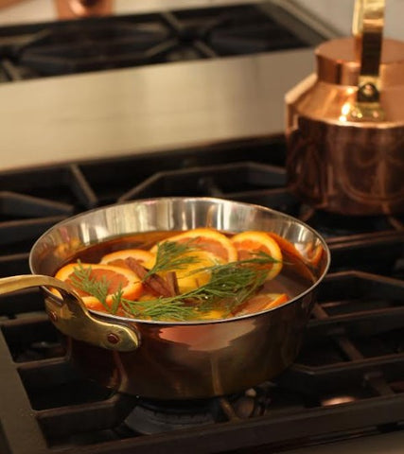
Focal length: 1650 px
Q1. How far does the camera sit from the gas burner at [168, 416]?
A: 1.32 meters
B: 0.17 meters
C: 0.66 meters
D: 0.33 meters
A1. A

Q2. What is the longest dimension of the orange slice at [100, 274]?
A: 0.14 meters
B: 0.07 meters
A2. B

Q3. Work out how far the orange slice at [100, 274] is from the camera's viewpoint.
A: 1.41 meters
B: 2.29 meters
A3. A

